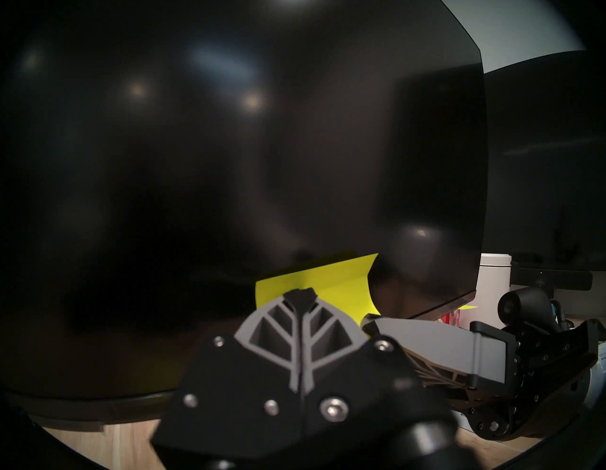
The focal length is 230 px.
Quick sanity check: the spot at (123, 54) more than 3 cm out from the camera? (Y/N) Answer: Y
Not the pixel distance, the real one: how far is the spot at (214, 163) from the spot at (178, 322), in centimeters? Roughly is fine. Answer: 7
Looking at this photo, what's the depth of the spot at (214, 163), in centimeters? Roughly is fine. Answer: 9
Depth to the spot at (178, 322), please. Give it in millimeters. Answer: 95
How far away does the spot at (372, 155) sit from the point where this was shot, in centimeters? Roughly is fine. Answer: 15
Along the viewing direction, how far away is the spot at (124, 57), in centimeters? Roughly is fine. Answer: 7
